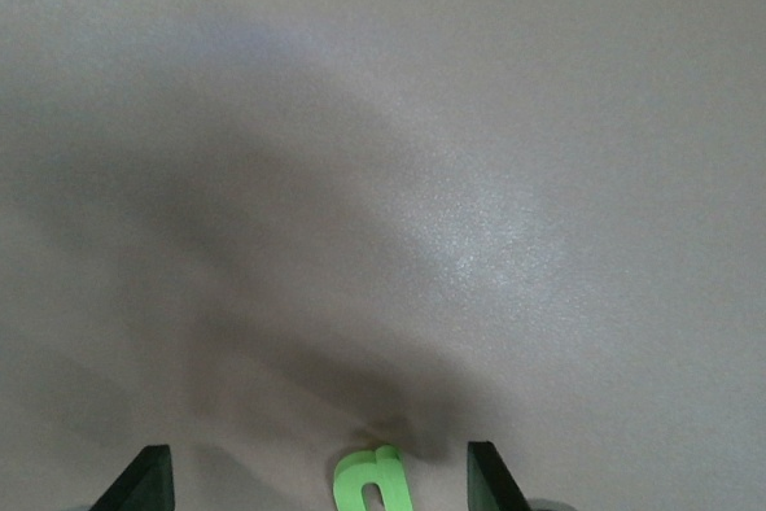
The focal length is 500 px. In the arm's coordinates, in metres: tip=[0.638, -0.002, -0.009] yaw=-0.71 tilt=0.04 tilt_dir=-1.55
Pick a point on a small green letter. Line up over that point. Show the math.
Small green letter: pixel (349, 490)
Going straight down, the gripper lands at: (320, 452)
Error right in the image ≈ 0.009 m
Error up in the image ≈ -0.008 m
Image right, in the arm's axes = (cos(yaw), sin(yaw)) = (cos(-0.71), sin(-0.71)) = (0.758, -0.652)
Image up, in the arm's axes = (-sin(yaw), cos(yaw)) = (0.652, 0.758)
Move = error right * image right + error up * image up = 0.009 * (0.758, -0.652) + (-0.008) * (0.652, 0.758) = (0.002, -0.012) m
Goal = tip + move = (0.638, -0.002) + (0.002, -0.012) = (0.640, -0.014) m
Length of the move = sqrt(0.002^2 + (-0.012)^2) = 0.012 m
Lined up already (within 0.02 m)? 0.012 < 0.02, so yes
